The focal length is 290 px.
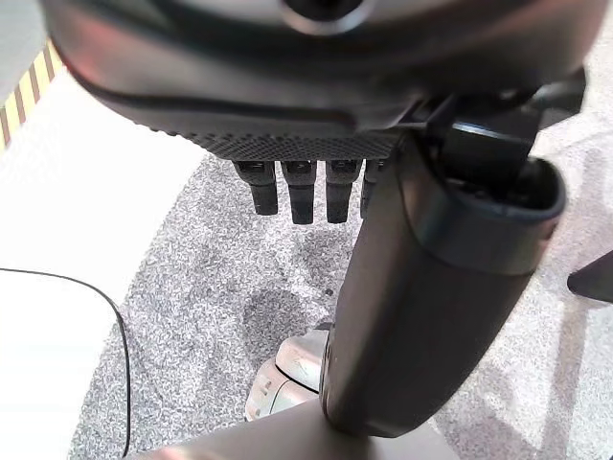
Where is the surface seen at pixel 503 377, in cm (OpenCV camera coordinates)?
(30.3, 22.3, 47.7)

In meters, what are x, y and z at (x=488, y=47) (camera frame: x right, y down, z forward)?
(0.024, -0.028, 0.042)

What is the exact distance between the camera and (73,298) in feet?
1.713

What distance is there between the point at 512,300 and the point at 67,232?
2.334ft

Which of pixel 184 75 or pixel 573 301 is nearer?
pixel 184 75

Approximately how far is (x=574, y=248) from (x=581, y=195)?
96 millimetres

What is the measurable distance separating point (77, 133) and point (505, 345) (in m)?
0.905

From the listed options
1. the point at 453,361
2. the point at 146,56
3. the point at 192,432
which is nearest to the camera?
the point at 146,56

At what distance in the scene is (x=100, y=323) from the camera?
20.14 inches

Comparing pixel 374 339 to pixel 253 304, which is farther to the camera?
pixel 253 304

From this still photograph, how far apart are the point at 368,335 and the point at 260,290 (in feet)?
1.502

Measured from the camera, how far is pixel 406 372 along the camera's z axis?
2.78 inches

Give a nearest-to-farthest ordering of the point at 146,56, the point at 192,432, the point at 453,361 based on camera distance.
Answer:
the point at 146,56, the point at 453,361, the point at 192,432

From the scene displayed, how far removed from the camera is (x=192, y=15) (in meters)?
0.040

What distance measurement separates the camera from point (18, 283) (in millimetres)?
533

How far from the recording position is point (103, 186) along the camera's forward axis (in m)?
0.561

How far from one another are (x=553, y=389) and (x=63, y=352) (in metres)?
0.834

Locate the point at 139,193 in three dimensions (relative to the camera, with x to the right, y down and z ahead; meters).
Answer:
(-0.345, -0.093, 0.554)

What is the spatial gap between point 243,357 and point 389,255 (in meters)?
0.489

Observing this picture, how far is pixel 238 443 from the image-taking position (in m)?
0.076

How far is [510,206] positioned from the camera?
1.92 inches

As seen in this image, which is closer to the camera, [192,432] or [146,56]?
[146,56]

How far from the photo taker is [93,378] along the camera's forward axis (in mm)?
493
